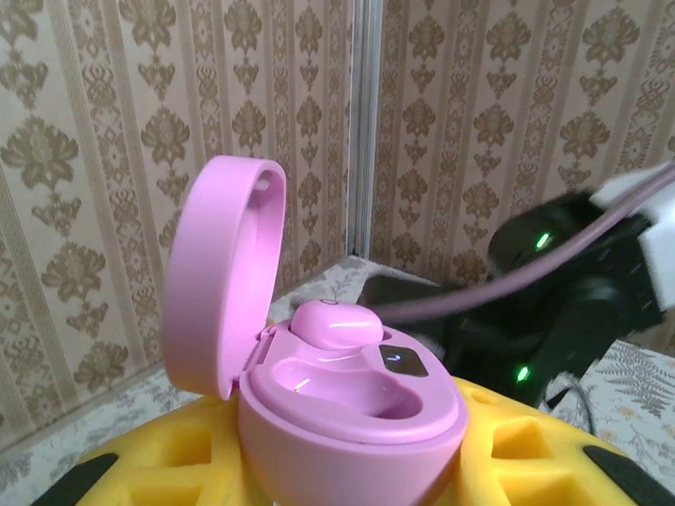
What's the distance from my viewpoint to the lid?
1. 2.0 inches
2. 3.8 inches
1
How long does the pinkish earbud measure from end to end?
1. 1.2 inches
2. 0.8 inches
2
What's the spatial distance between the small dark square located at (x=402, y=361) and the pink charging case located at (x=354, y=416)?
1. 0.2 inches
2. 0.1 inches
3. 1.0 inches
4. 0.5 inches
3
